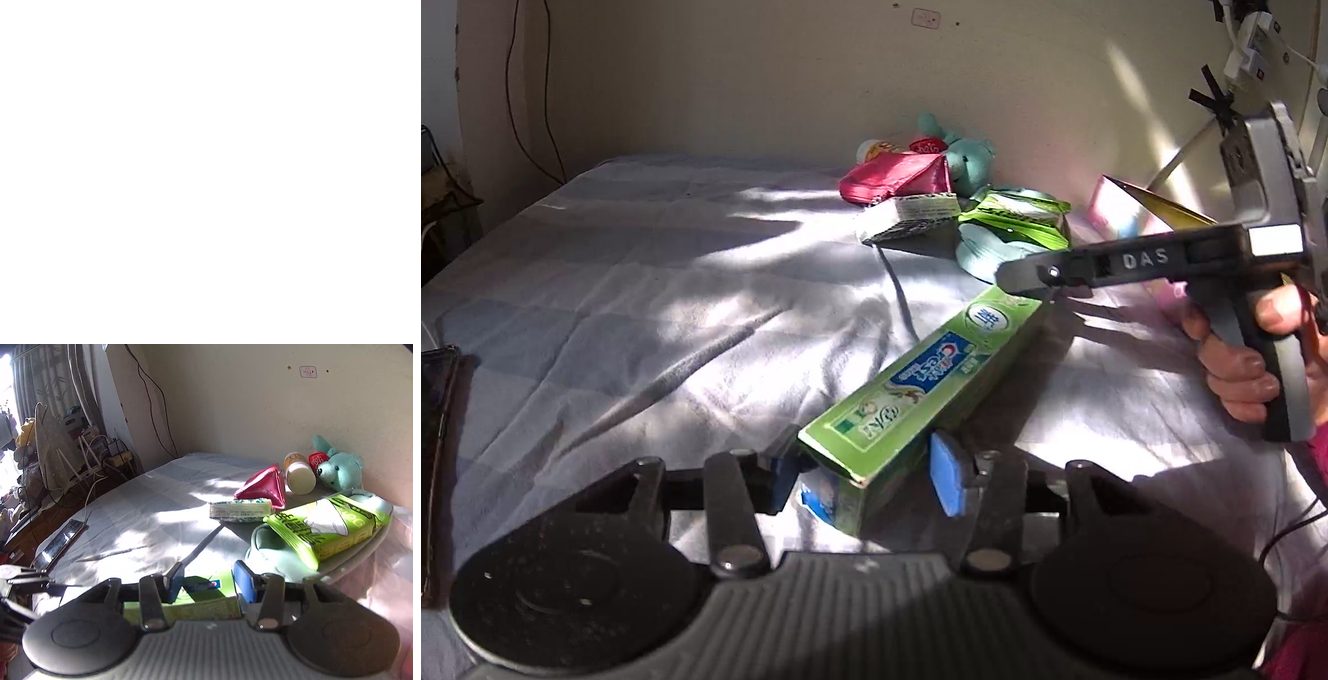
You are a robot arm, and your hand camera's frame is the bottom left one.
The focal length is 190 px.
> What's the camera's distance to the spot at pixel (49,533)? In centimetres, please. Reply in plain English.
The z-distance from the camera to the spot at pixel (49,533) is 47.5 centimetres.
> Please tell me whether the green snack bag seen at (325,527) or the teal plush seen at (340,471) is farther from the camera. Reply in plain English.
Comparing the teal plush seen at (340,471) and the green snack bag seen at (325,527), the more distant object is the teal plush.
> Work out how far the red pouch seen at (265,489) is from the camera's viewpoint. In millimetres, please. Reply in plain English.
In this image, the depth of the red pouch seen at (265,489) is roughly 244 millimetres.
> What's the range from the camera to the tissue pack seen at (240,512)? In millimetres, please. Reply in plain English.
In camera coordinates, the tissue pack seen at (240,512) has a depth of 224 millimetres.
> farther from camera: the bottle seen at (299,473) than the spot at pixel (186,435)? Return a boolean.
false
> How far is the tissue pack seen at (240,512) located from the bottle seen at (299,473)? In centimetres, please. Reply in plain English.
A straight line from the tissue pack seen at (240,512) to the bottle seen at (299,473) would be 14.2 centimetres long.
